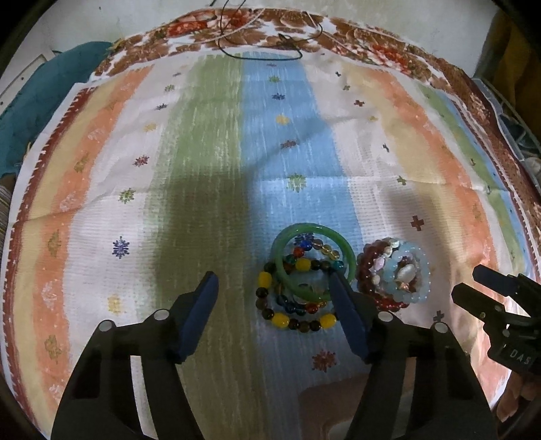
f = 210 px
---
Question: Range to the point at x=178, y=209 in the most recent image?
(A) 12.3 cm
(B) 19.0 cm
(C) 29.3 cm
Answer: B

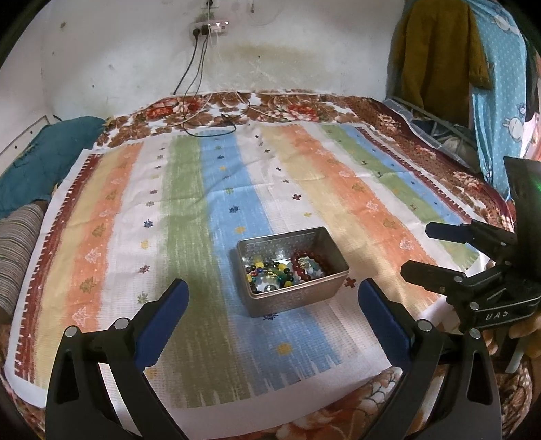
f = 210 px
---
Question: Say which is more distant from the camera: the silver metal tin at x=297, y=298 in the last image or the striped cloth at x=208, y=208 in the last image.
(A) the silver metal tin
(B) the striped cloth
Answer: B

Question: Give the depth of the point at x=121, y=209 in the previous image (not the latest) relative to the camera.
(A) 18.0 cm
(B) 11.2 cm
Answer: A

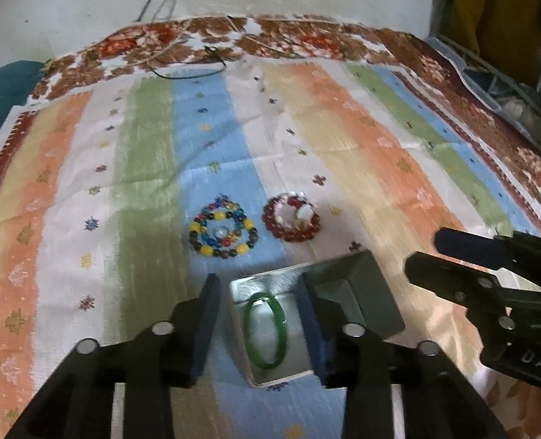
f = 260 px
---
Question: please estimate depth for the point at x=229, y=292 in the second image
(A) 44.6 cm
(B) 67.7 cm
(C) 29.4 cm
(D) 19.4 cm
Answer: C

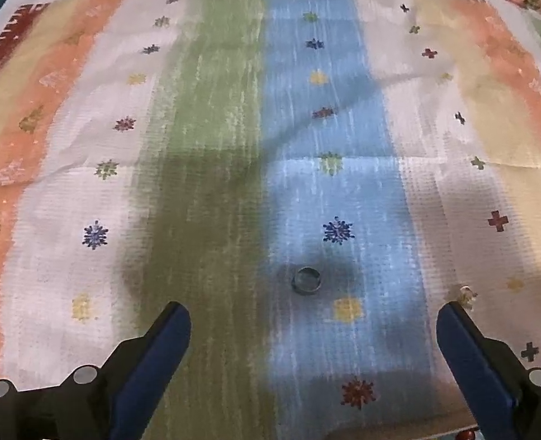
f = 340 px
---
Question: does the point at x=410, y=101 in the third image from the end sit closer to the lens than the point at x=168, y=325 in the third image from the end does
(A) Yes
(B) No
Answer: B

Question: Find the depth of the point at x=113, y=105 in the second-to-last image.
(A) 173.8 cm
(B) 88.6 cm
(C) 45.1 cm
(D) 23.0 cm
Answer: C

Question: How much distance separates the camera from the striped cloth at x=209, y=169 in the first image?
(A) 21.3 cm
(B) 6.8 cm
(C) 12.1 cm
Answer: A

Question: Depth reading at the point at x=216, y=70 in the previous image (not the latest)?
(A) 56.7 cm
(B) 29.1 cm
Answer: A

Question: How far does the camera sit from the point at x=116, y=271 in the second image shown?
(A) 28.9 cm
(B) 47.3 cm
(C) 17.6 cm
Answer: A

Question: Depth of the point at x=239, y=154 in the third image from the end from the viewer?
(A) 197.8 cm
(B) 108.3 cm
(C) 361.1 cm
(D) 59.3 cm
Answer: D

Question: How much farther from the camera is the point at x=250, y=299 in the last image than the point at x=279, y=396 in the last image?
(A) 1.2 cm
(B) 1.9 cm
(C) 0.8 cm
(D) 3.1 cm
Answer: D

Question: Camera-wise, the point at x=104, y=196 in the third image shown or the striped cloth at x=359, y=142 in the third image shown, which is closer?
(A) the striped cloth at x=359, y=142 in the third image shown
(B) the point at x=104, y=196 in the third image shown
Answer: B

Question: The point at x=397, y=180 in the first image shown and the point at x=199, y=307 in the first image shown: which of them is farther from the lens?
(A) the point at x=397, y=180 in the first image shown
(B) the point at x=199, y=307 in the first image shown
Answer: A

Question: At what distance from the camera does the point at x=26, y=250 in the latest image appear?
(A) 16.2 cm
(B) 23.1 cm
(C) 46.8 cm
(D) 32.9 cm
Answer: B

